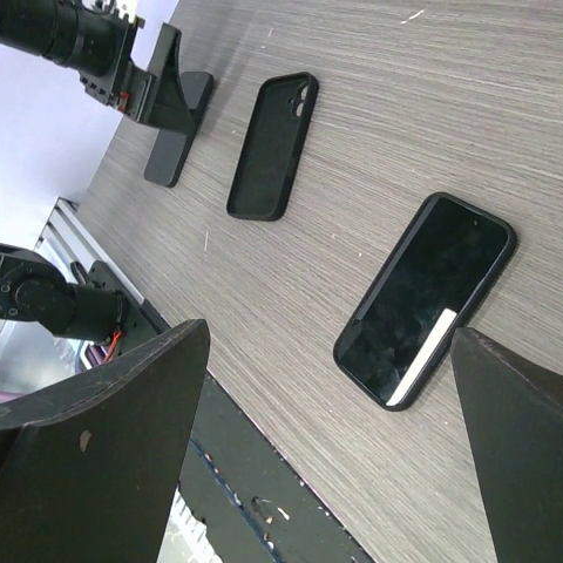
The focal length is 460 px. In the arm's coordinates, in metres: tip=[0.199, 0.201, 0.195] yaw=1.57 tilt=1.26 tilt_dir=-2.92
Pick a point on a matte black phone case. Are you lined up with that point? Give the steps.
Matte black phone case: pixel (276, 137)
Going straight down, the gripper lands at: (494, 383)
Offset right in the image ≈ -0.186 m
Offset up in the image ≈ 0.248 m
Image right, in the arm's axes = (cos(yaw), sin(yaw)) = (cos(1.57), sin(1.57)) = (0.001, 1.000)
Image up, in the arm's axes = (-sin(yaw), cos(yaw)) = (-1.000, 0.001)
Move = offset right · image right + offset up · image up = -0.186 · (0.001, 1.000) + 0.248 · (-1.000, 0.001) = (-0.248, -0.186) m
Target = tip + move = (0.199, 0.201) + (-0.248, -0.186) = (-0.049, 0.015) m
Length of the move = √((-0.248)² + (-0.186)²) = 0.310 m
Lined up (within 0.02 m)? 0.310 ≥ 0.02, so no
